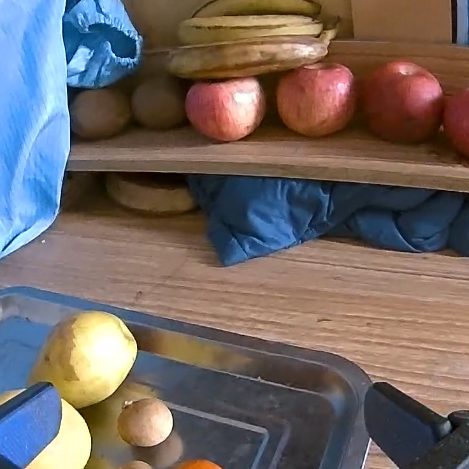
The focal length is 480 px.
**Question:** If we want the pale round apple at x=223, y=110 and the round yellow fruit at x=88, y=355 less likely to touch, which way should the round yellow fruit at x=88, y=355 be nudged sideways in the picture, left or right?
**Answer:** left

**Question:** Reading this photo right to left, which comes first, the round yellow fruit at x=88, y=355 or the pale round apple?
**Answer:** the pale round apple

**Question:** If your eyes travel up the frame, which of the pale round apple or the round yellow fruit at x=88, y=355 is the final one they meet?
**Answer:** the pale round apple

